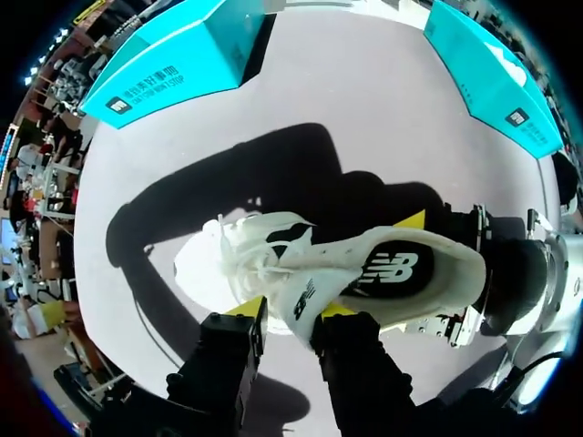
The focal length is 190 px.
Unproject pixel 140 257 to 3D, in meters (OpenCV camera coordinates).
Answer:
(-0.249, 0.057, 0.248)

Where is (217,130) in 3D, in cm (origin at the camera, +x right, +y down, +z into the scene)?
(-10.5, -13.3, 24.2)

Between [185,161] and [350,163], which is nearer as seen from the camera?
[350,163]

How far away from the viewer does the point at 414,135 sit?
0.204 meters

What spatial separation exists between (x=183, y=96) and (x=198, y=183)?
177 mm

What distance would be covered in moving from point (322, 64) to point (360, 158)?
182mm

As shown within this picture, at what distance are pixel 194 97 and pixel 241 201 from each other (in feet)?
0.732

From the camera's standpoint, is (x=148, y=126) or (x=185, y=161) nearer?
(x=185, y=161)

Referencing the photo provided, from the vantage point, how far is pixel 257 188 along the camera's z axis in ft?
0.744

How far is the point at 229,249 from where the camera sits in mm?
156

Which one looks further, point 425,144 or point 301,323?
point 425,144

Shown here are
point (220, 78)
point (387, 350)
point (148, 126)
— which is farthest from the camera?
point (148, 126)

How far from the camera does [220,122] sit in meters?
0.242

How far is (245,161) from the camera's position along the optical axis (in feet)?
0.760

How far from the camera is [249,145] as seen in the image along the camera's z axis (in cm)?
23.3

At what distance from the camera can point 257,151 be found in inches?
9.07

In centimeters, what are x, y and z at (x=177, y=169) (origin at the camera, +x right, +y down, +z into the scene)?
(-17.0, -8.0, 24.7)

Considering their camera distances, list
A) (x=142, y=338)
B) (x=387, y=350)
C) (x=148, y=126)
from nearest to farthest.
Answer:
(x=387, y=350), (x=142, y=338), (x=148, y=126)

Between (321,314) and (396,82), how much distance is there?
1.098 feet

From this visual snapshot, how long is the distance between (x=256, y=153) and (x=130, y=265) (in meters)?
0.293

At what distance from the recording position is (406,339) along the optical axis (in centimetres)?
18.6

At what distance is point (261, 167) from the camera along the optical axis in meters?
0.228

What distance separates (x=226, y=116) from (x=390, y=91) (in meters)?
0.250
